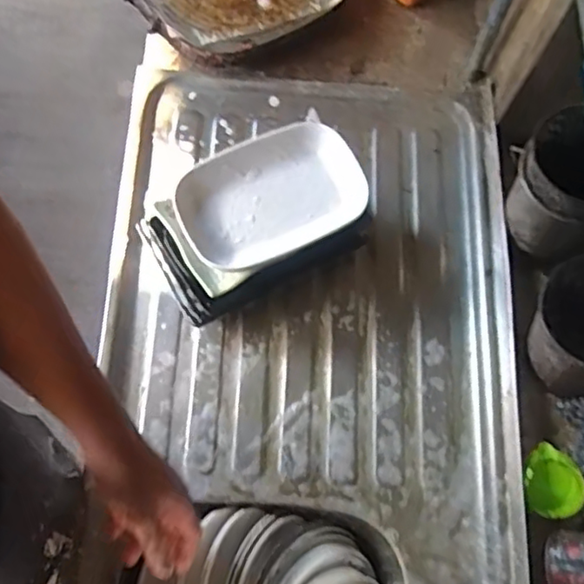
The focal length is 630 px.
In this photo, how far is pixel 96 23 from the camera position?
175.0 cm

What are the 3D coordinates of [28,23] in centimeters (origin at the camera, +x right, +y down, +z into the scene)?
(-73.7, -74.2, 179.7)

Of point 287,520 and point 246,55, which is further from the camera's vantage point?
point 246,55

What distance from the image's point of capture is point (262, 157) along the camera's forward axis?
811 mm

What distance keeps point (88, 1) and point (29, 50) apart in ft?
0.699

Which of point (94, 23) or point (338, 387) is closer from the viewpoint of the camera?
point (338, 387)

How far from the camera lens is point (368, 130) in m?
0.936

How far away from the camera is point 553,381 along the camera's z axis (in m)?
0.774

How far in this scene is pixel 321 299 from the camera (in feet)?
2.695

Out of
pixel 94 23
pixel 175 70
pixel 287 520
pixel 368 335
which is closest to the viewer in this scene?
pixel 287 520

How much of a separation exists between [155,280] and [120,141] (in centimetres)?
101.7

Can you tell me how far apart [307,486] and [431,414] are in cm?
17.8

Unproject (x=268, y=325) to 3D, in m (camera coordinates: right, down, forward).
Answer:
(-0.031, 0.043, 0.792)

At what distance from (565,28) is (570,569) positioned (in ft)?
1.996

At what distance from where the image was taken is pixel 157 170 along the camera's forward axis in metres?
0.870

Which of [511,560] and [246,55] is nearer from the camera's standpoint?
[511,560]

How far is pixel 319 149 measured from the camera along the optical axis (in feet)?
2.653

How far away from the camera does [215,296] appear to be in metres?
0.738

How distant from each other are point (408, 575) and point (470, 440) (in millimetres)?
177

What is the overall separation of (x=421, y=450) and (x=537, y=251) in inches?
11.64

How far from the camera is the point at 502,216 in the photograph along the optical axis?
0.873 m

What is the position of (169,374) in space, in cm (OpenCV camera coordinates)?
(-15.2, 10.3, 76.0)

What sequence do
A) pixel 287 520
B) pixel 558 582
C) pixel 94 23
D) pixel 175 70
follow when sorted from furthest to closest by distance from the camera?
pixel 94 23 → pixel 175 70 → pixel 287 520 → pixel 558 582
